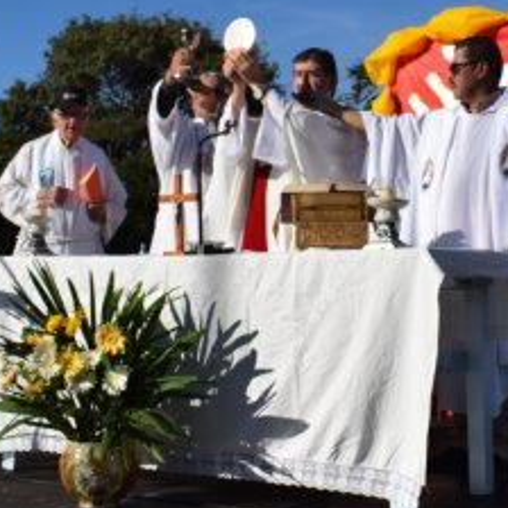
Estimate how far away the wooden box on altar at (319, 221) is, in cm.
471.9
